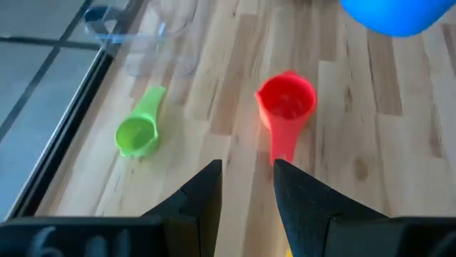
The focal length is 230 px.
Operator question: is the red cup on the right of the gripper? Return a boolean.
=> True
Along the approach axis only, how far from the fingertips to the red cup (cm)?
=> Approximately 27.6 cm
